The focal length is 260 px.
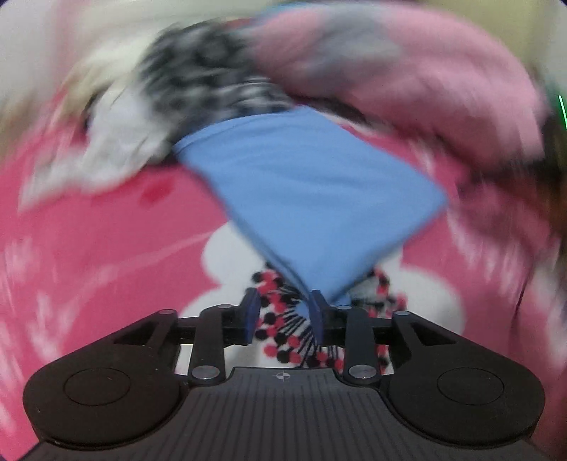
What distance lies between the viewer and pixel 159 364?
0.06 m

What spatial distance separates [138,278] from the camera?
19.8 centimetres

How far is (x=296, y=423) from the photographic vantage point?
45mm

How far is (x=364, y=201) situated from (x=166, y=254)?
20.2cm

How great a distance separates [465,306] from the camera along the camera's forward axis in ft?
0.64

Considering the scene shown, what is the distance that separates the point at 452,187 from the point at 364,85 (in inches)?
9.85

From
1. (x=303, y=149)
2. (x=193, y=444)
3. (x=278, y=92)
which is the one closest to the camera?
(x=193, y=444)

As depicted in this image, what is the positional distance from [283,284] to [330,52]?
1.406ft

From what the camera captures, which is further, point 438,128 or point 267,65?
point 267,65

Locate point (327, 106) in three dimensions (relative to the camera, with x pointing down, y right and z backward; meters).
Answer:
(-0.277, 0.092, -0.533)

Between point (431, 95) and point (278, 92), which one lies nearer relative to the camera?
point (431, 95)

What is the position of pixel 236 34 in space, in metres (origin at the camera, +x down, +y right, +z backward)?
(-0.426, -0.104, -0.447)

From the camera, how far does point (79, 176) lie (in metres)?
0.28

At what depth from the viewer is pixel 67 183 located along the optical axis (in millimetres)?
271

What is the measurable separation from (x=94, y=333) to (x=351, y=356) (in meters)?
0.19

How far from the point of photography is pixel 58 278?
7.07 inches

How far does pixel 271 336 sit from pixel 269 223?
10.5 cm

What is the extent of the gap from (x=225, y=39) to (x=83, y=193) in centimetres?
39.1

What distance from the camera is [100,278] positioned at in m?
0.19

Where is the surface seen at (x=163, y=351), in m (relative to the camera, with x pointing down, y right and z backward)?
(0.037, -0.038, -0.071)

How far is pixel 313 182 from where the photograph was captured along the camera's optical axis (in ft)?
0.94

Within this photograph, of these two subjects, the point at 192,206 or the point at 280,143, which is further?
the point at 280,143

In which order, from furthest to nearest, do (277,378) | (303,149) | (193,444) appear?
(303,149) > (277,378) > (193,444)
